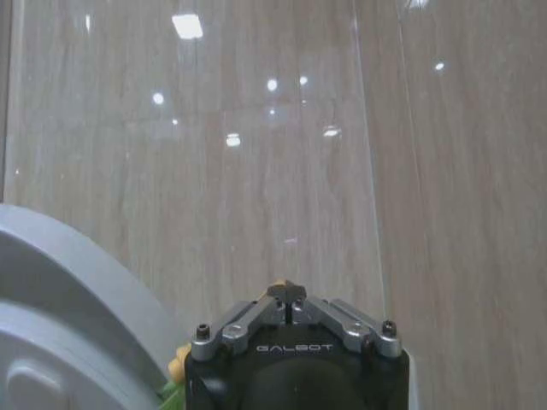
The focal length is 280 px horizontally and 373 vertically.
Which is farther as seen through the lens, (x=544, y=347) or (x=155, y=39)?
(x=155, y=39)

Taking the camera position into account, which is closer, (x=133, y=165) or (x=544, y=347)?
(x=544, y=347)

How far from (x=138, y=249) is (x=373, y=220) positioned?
64.9cm

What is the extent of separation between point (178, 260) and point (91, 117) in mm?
423

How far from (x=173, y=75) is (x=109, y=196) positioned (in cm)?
32.5

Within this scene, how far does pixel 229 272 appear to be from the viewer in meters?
0.75

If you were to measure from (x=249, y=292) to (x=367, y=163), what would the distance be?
1.368ft

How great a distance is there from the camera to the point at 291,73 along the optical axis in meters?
0.82

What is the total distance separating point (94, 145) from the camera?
81.2 centimetres

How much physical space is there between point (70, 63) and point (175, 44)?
0.33 meters

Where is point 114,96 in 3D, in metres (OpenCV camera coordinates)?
(-0.475, -0.253, 0.827)

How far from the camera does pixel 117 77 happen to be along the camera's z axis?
2.733 ft

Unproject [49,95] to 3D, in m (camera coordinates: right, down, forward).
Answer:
(-0.679, -0.257, 0.835)

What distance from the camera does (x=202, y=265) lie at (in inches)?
29.66

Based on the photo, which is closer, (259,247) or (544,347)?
(544,347)

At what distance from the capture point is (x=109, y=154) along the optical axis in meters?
0.81

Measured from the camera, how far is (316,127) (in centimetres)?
79.1

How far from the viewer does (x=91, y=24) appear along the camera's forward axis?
0.86 m

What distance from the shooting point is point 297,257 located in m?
0.74

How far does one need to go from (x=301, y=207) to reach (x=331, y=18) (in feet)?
1.46

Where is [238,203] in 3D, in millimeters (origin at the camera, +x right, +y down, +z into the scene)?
(-99, -10, 773)
